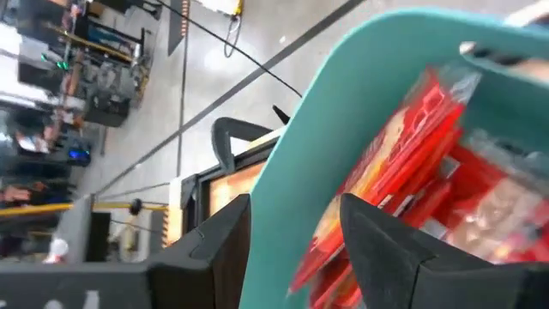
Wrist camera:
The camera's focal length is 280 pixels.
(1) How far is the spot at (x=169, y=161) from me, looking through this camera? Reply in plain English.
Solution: Measured from the camera, the spot at (x=169, y=161) is 290.0 cm away.
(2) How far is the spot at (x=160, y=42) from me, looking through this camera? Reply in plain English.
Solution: Measured from the camera, the spot at (x=160, y=42) is 388.7 cm away.
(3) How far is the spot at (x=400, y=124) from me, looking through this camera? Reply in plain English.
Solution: Measured from the camera, the spot at (x=400, y=124) is 18.4 cm away.
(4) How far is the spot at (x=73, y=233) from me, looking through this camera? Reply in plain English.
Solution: Measured from the camera, the spot at (x=73, y=233) is 69.1 cm away.
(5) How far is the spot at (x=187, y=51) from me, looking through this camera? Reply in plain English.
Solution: Measured from the camera, the spot at (x=187, y=51) is 307.1 cm away.
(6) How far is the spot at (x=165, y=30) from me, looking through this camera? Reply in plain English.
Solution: Measured from the camera, the spot at (x=165, y=30) is 381.1 cm away.
